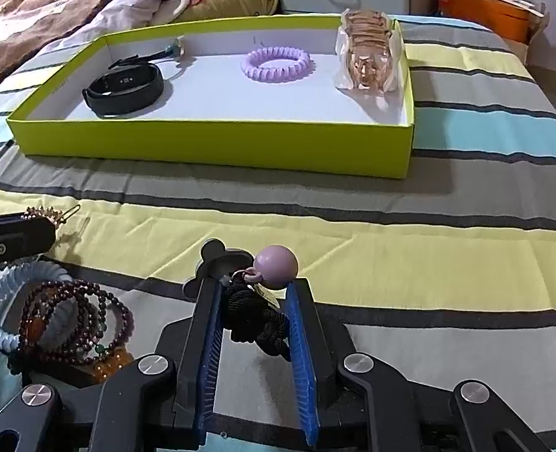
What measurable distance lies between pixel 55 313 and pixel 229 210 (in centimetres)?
9.8

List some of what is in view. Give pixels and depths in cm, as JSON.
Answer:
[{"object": "pink bead", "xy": [277, 265], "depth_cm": 12.1}, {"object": "brown blanket", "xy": [17, 50], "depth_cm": 58.6}]

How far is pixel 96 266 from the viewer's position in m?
0.175

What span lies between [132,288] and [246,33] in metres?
0.232

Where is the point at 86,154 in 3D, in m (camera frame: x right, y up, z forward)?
(-0.127, 0.046, 0.230)

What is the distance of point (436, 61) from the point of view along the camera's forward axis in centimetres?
27.1

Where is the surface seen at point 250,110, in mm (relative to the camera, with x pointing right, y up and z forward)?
(-17, 76, 243)

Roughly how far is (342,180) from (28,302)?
0.163 meters

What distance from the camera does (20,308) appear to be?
15.9cm

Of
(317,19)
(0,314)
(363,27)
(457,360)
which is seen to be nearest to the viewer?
(457,360)

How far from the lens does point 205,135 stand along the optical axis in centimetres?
19.5

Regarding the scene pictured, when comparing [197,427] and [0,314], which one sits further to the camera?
[0,314]

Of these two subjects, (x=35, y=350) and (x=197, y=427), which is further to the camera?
(x=35, y=350)

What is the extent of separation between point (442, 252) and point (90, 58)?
33.3 cm

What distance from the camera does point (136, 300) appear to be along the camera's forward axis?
16.1 centimetres

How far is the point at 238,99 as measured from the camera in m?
0.253

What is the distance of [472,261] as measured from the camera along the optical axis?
0.155 m

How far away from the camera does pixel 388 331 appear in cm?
14.1
